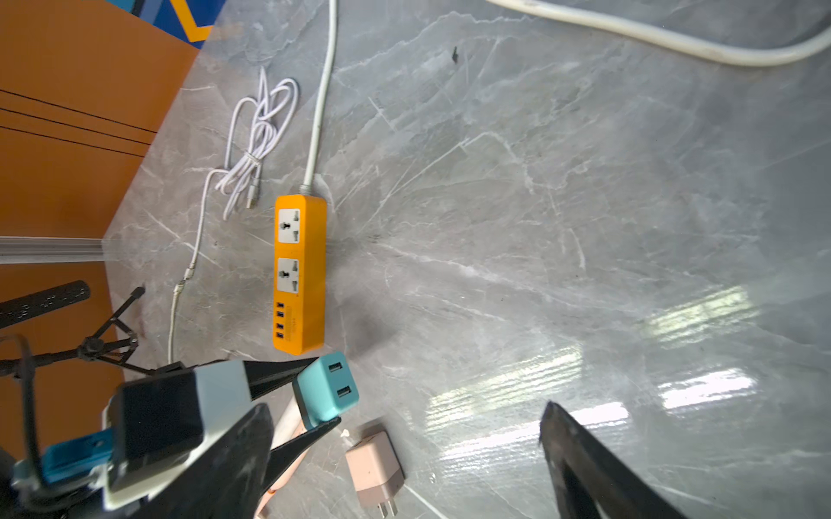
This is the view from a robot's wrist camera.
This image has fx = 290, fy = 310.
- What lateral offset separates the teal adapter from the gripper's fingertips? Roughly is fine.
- For the teal adapter: 0.06 m left.
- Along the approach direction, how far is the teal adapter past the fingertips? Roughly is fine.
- About 0.09 m along the axis.
